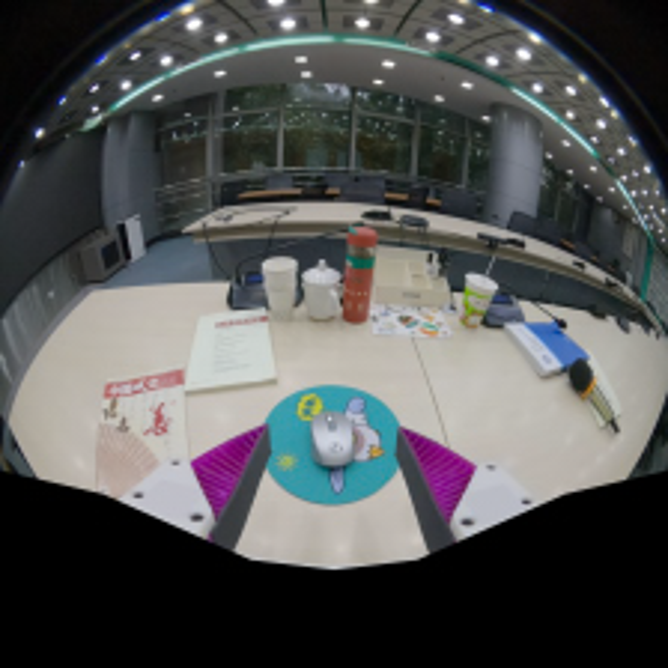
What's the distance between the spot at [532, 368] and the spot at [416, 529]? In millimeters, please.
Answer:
504
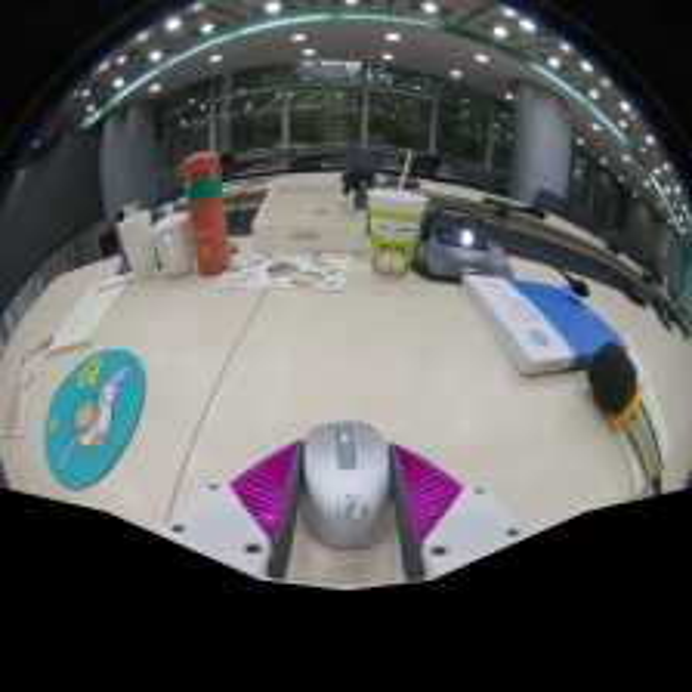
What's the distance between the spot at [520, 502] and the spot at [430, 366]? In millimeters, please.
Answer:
169
